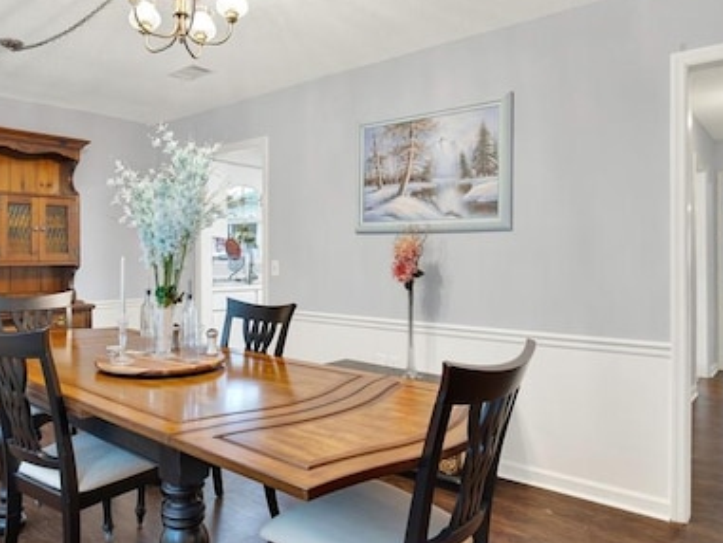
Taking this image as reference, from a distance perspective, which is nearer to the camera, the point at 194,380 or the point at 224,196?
the point at 194,380

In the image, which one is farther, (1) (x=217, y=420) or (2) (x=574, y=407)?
(2) (x=574, y=407)

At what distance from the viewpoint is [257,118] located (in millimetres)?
4793

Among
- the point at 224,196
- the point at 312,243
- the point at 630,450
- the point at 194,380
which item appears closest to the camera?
the point at 194,380

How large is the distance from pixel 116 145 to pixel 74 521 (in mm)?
4117

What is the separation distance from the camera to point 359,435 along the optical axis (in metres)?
1.51

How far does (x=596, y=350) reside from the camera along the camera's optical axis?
3.23 meters

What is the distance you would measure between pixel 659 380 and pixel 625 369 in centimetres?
15

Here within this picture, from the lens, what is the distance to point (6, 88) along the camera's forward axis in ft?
14.3

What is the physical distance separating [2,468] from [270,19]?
2520 millimetres

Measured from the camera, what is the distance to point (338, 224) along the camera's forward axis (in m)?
4.28

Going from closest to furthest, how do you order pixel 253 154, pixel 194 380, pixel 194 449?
pixel 194 449 < pixel 194 380 < pixel 253 154

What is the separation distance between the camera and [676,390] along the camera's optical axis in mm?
3006

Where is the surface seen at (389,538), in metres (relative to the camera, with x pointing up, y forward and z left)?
(-0.69, 1.63, -0.07)

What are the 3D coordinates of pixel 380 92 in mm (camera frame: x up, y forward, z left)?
(1174, 4029, -114)

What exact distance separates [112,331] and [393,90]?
2264 millimetres

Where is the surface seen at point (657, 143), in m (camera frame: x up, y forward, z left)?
(0.61, 3.03, -1.38)

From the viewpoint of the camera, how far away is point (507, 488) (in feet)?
11.1

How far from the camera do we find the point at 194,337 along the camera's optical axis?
2508 millimetres

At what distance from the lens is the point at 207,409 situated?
173 centimetres

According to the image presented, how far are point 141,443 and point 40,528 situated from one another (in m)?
1.37

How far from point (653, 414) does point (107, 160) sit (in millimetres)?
4555

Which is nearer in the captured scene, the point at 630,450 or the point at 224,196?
the point at 224,196
